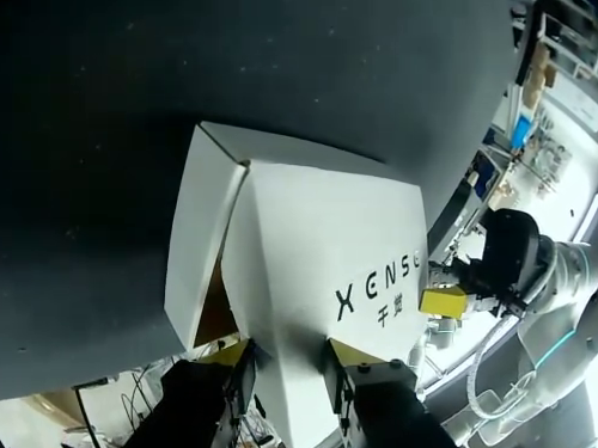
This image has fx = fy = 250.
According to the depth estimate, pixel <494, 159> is 302.8cm from the camera.
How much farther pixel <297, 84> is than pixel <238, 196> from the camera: 3.8cm.
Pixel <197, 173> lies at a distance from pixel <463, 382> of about 503.6cm.
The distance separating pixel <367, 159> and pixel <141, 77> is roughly 18.5cm.
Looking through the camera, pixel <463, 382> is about 308.4cm away.
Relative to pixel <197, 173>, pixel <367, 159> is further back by 10.8cm.
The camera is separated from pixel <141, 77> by 7.6cm.
